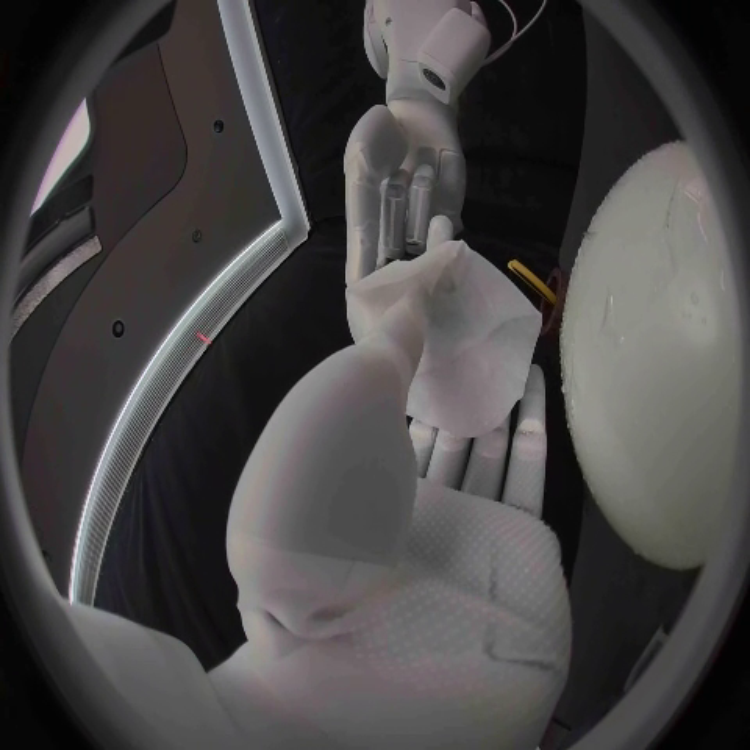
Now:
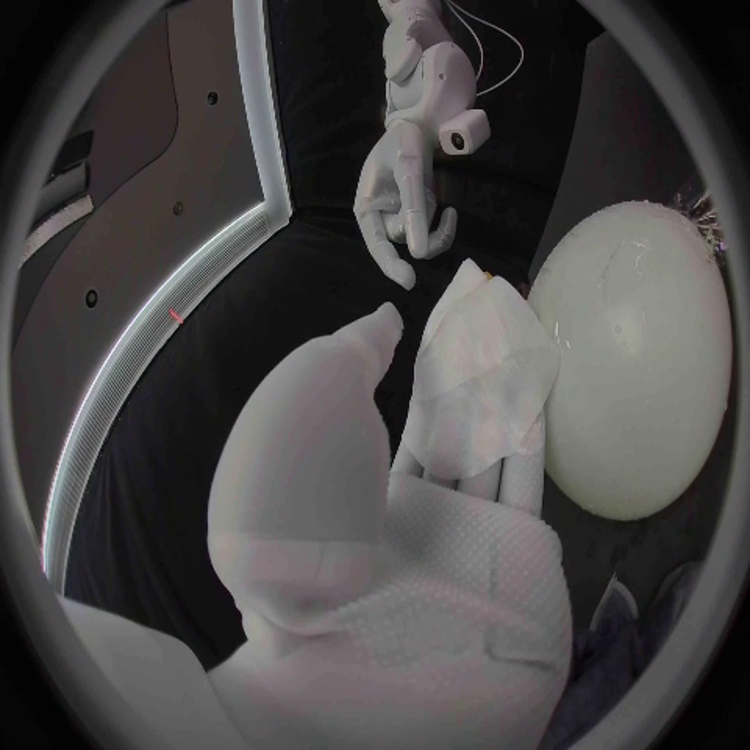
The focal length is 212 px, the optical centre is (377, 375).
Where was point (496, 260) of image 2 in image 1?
[523, 249]
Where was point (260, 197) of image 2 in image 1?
[276, 216]
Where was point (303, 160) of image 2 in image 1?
[316, 173]
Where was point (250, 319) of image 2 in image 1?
[274, 336]
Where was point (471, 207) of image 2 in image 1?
[489, 196]
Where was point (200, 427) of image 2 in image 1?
[228, 446]
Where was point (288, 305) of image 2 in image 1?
[311, 319]
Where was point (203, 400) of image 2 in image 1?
[231, 419]
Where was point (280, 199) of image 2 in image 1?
[297, 215]
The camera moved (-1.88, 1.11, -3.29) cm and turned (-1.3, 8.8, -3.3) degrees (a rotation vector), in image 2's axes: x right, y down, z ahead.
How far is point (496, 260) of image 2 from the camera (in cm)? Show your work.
Match in image 1: (523, 249)
Lens distortion: too large to triangulate
Depth by eye ≈ 87.6 cm
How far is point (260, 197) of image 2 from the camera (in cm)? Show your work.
Match in image 1: (276, 216)
Lens distortion: too large to triangulate
Depth by eye ≈ 101.7 cm
